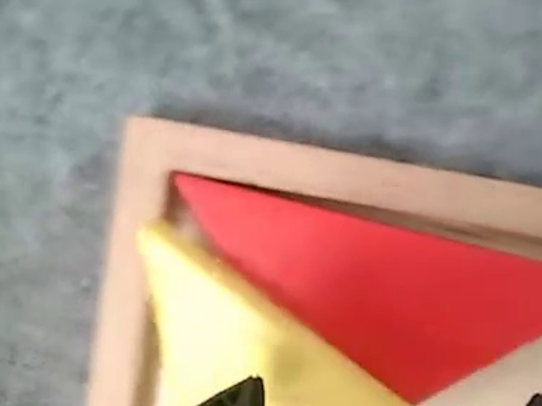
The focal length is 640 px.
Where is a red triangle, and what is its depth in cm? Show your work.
Pixel: (423, 307)
Endpoints: (364, 368), (399, 229)
Span in pixels = sqrt((399 - 364)^2 + (368 - 229)^2) = 143 px
Real span ≈ 3.1 cm
Depth = focal length * real span / span in pixels = 640 * 3.1 / 143 = 13.9 cm
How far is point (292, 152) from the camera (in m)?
0.14
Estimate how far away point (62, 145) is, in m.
0.15
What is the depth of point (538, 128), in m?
0.14
